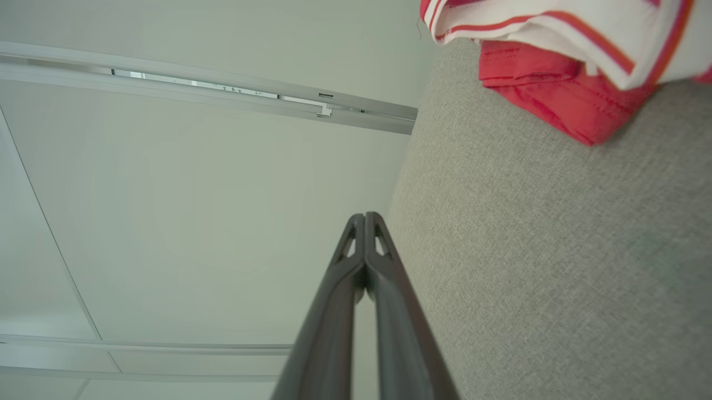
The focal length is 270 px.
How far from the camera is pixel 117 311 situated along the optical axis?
0.912 m

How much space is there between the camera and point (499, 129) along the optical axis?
194mm

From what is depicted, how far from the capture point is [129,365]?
1078 mm

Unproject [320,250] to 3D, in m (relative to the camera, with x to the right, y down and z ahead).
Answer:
(-0.109, 0.153, 0.847)

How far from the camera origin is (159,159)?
0.646 metres

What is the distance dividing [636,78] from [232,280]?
0.980 metres

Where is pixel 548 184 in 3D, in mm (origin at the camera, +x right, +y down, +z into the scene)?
(108, -10, 152)

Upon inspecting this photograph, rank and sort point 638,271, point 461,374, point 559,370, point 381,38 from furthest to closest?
point 381,38 > point 461,374 > point 559,370 > point 638,271

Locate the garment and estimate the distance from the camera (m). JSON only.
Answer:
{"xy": [561, 67], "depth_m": 0.131}

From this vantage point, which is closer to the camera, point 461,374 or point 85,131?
point 461,374

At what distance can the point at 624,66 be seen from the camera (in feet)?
0.291

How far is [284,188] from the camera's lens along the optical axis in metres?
0.718

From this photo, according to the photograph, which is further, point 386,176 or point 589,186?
point 386,176

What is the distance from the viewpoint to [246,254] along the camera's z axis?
0.825 metres

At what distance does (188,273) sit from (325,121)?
645mm

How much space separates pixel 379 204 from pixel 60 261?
0.967m

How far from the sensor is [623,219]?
0.115 m

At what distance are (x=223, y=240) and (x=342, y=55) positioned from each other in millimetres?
590
